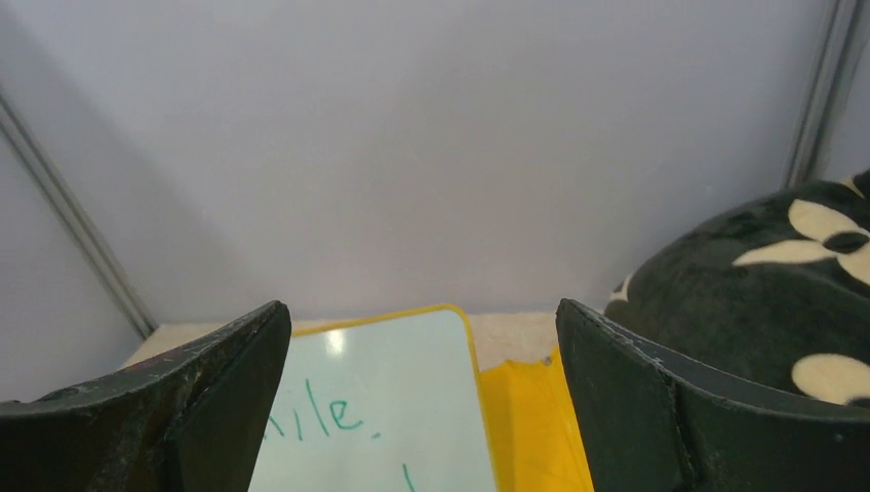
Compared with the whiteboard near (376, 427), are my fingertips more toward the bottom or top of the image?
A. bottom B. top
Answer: B
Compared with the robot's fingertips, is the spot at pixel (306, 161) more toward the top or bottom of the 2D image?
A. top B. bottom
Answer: A
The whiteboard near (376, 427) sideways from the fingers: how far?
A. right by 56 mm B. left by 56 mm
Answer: B
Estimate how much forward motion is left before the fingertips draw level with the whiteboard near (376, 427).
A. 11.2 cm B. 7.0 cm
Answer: B
